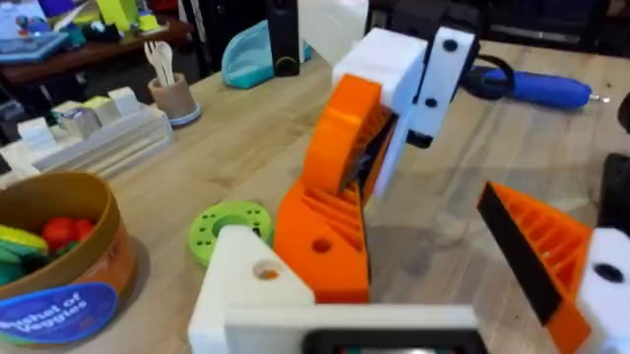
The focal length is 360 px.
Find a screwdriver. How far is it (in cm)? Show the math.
Pixel: (552, 91)
Edges: (535, 102), (538, 74)
Apparent size = sqrt((538 - 535)^2 + (102 - 74)^2) = 28 px
Actual size ≈ 4.4 cm
Depth = focal length * actual size / apparent size = 360 * 4.4 / 28 = 56.6 cm
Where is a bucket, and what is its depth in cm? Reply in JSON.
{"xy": [60, 304], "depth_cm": 26.8}
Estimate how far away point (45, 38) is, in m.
1.322
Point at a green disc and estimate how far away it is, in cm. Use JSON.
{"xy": [237, 211], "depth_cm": 39.8}
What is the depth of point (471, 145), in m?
0.508
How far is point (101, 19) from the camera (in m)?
1.444
